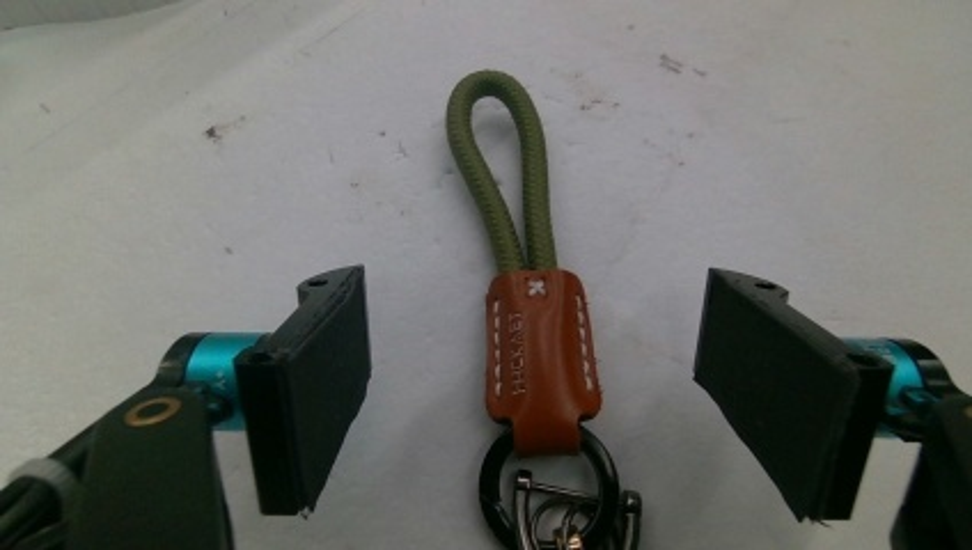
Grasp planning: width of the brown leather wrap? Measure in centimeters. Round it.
2 centimeters
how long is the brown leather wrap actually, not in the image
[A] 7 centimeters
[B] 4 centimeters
[B]
